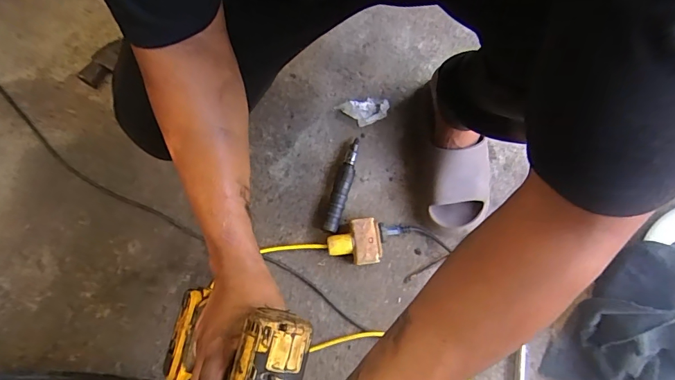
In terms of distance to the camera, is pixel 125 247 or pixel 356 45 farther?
pixel 356 45

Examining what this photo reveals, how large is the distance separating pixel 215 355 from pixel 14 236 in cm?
58.5

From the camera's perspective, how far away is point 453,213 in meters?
0.736

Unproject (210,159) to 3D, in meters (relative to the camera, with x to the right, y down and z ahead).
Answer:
(-0.122, -0.029, 0.405)

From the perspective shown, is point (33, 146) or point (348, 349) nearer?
point (348, 349)

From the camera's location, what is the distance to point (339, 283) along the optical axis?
2.394 ft

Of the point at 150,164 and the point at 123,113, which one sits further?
the point at 150,164

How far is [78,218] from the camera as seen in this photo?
0.745 m

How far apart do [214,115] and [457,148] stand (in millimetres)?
423

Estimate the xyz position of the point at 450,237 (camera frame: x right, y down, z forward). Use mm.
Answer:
(197, 83, 734)

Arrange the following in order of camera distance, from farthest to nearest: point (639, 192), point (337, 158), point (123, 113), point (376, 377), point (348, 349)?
point (337, 158) → point (348, 349) → point (123, 113) → point (376, 377) → point (639, 192)

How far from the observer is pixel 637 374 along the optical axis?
0.643 metres

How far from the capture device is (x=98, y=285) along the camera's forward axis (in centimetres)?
72.5

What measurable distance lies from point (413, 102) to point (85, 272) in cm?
65.4

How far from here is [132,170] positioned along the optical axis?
75.6 cm

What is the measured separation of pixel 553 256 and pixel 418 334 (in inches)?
4.24

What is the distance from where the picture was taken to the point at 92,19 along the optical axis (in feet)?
2.675

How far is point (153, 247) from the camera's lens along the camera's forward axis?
0.729 m

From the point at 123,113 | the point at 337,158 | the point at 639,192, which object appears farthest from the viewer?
the point at 337,158

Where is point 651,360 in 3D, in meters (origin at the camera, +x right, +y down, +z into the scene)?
(0.480, 0.261, 0.645)

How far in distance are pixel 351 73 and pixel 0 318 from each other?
73.9 cm

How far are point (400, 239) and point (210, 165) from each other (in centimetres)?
42.4

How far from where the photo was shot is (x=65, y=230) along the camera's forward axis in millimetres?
738
